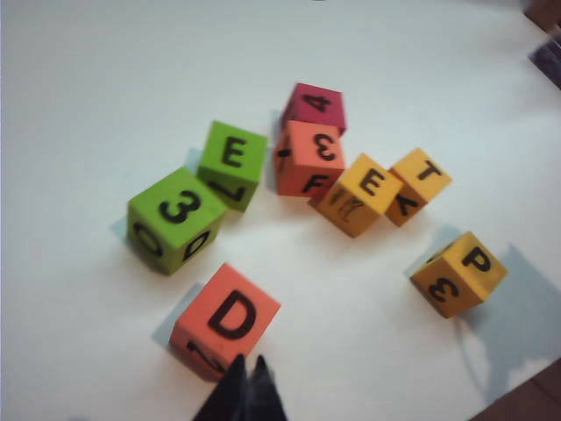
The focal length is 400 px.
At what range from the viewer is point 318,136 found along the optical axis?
0.370 metres

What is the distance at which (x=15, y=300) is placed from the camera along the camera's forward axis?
0.267 m

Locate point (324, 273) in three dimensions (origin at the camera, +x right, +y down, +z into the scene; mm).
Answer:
(33, 55, 357)

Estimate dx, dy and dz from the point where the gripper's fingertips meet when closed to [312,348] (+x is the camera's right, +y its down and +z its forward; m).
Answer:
(0.029, 0.071, 0.223)

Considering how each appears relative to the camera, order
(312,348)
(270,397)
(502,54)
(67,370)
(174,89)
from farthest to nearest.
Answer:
(502,54), (174,89), (312,348), (67,370), (270,397)

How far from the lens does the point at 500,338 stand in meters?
0.384

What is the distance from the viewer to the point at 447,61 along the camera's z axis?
62.7 centimetres

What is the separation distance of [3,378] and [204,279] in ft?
0.458

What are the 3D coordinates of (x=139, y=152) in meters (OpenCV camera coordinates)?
(-0.133, -0.053, 0.357)

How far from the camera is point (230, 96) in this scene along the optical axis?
16.95 inches

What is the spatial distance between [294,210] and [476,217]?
0.748 feet

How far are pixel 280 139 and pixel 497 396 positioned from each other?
0.303 meters

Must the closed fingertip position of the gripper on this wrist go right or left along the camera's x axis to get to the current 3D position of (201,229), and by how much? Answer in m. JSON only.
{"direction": "left", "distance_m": 0.052}

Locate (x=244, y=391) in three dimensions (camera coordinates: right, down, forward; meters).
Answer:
(-0.010, 0.039, 0.088)

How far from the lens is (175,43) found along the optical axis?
44.4cm

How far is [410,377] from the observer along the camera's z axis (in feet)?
1.091

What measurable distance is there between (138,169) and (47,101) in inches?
4.01

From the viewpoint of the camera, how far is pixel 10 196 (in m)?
0.300

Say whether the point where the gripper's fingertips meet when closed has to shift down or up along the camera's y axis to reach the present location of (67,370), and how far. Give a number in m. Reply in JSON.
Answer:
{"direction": "down", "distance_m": 0.064}

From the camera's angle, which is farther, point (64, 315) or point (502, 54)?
point (502, 54)

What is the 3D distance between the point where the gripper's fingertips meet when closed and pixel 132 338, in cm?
21.5

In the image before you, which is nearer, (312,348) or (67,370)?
(67,370)

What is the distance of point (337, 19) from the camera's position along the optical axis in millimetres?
582

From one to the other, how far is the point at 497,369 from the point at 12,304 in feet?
1.298

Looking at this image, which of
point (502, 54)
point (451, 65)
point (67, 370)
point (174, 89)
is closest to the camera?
point (67, 370)

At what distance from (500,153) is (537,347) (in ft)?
0.875

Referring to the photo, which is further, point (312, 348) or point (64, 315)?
point (312, 348)
